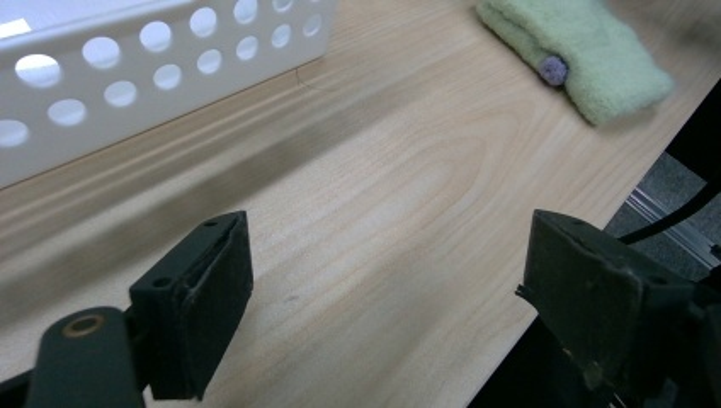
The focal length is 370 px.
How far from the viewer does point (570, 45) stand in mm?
183

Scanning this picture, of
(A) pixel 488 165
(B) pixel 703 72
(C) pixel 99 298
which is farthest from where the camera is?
(B) pixel 703 72

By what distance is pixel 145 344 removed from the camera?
6.0cm

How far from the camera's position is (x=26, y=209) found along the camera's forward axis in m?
0.11

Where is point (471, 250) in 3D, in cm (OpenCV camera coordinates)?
(4.1, 1.7, 13.3)

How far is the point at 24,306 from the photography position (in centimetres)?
9.4

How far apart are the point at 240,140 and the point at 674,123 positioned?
0.24 metres

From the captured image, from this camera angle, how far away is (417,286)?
121 millimetres

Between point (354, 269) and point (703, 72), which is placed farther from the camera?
point (703, 72)

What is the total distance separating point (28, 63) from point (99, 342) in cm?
7.8

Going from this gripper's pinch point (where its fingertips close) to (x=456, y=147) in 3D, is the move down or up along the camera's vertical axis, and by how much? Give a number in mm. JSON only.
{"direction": "up", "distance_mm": 31}

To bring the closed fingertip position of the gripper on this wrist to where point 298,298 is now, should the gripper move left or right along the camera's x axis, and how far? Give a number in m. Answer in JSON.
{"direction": "left", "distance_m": 0.029}

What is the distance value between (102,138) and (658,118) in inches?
10.67

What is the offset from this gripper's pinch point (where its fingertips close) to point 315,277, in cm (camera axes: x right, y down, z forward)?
(-2.4, 1.7, 0.2)

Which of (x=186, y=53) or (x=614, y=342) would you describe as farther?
(x=186, y=53)

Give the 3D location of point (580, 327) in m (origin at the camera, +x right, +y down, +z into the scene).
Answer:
(0.044, 0.025, 0.072)

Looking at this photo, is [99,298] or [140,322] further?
[99,298]

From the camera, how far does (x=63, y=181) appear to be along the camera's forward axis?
11.3 centimetres

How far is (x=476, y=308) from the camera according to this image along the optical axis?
12.1 centimetres

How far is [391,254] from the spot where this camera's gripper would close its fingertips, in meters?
0.02

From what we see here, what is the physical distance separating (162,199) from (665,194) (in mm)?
1256

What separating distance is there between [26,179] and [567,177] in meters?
0.20

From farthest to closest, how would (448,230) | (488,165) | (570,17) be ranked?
(570,17)
(488,165)
(448,230)

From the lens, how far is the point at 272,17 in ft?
0.42

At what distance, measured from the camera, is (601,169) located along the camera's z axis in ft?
0.57

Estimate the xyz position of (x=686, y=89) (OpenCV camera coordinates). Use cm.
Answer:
(20.7, -7.2, 23.1)

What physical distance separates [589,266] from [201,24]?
0.400 feet
